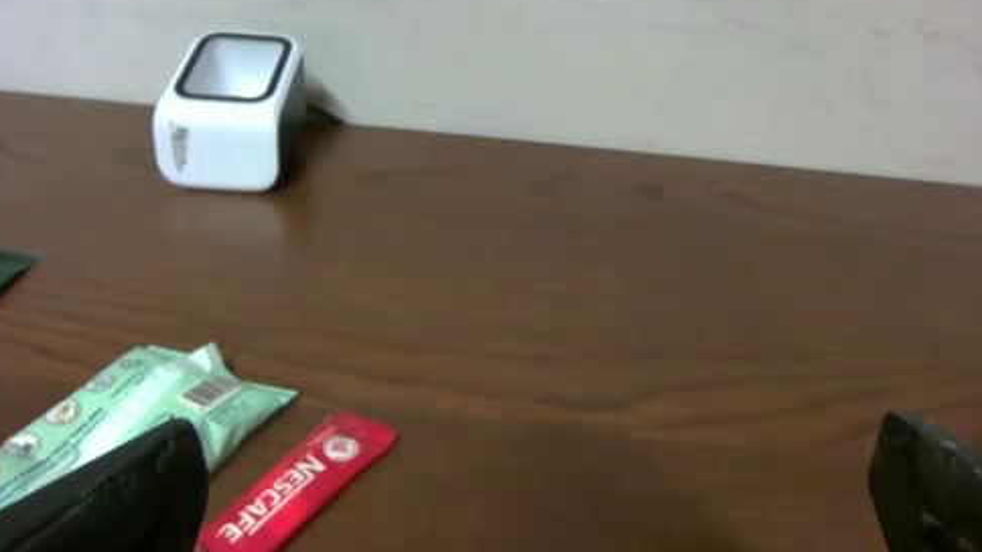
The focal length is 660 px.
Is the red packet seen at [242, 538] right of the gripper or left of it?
Left
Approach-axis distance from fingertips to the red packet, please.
10.4 cm
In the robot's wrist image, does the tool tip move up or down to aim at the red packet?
Down
